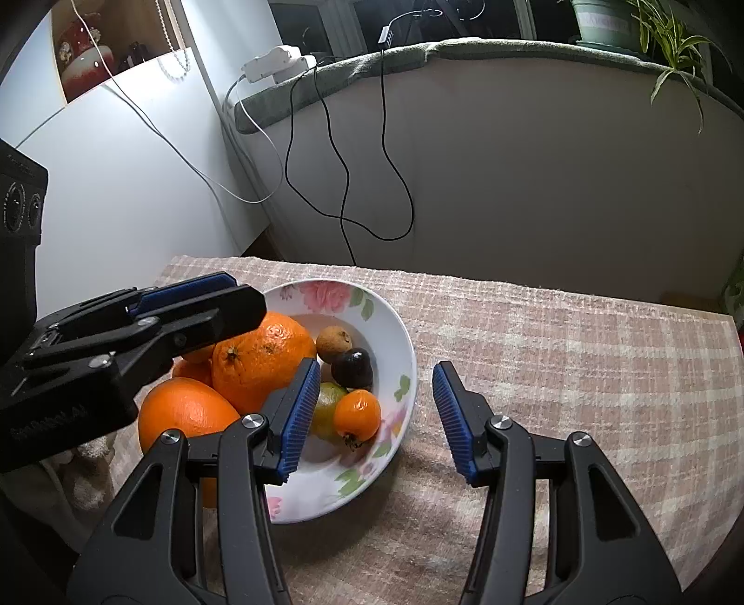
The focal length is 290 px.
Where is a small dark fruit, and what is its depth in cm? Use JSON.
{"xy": [352, 366], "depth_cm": 16.6}
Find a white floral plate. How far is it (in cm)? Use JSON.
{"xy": [331, 475], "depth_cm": 13.0}
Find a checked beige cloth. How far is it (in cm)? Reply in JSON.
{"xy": [419, 511], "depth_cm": 12.2}
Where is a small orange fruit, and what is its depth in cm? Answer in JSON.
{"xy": [357, 417], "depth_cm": 13.1}
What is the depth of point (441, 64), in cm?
30.2
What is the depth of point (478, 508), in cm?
11.5
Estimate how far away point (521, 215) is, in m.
0.44
